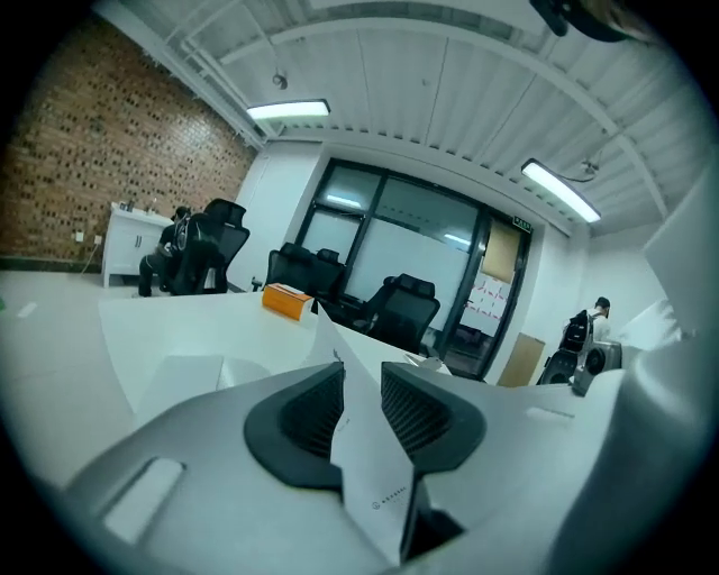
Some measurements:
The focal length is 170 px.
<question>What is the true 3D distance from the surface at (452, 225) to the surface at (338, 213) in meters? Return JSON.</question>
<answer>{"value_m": 1.68}</answer>
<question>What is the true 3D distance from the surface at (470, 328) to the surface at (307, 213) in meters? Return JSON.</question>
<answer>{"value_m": 2.97}</answer>
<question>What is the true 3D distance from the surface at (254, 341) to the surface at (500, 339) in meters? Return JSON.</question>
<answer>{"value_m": 2.95}</answer>
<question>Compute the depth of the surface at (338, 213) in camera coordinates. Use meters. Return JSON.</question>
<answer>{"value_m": 2.42}</answer>
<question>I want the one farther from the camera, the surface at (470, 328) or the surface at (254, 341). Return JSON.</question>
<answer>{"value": "surface at (470, 328)"}</answer>
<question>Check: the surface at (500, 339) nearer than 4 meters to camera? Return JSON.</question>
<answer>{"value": true}</answer>
